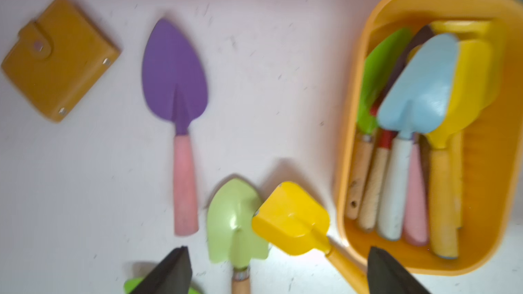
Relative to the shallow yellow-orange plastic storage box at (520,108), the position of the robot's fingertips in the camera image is lower.
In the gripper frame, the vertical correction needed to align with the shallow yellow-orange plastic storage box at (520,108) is 1.0cm up.
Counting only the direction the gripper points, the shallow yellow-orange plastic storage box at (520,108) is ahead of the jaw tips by 13.7cm.
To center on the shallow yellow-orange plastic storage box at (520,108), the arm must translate right.
